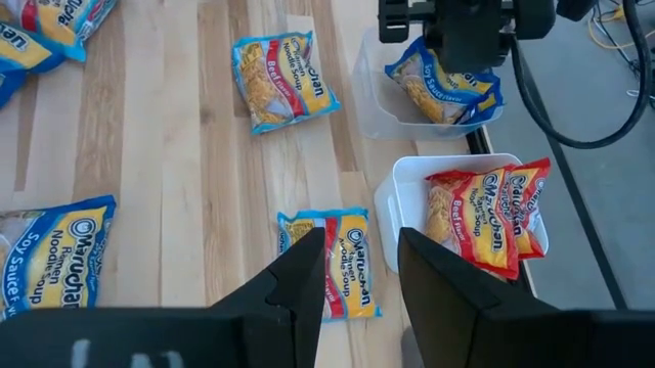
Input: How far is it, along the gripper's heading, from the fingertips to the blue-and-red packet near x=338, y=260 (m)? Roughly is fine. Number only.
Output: 0.23
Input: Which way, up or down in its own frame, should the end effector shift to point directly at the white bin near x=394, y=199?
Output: down
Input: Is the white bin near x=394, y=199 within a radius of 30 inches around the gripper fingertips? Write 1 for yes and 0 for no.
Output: 1
